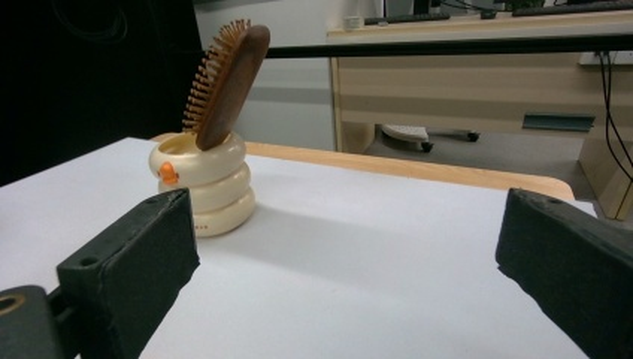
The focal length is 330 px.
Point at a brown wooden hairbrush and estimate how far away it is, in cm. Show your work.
Location: (232, 63)
Edge pixels: (199, 73), (247, 94)
Apparent size = √((247 - 199)² + (94 - 73)²) = 52 px
Real size ≈ 4.6 cm
Depth = focal length × real size / apparent size = 330 × 4.6 / 52 = 29.2 cm
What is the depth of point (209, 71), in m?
0.289
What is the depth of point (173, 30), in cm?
145.8
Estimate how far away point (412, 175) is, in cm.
48.7
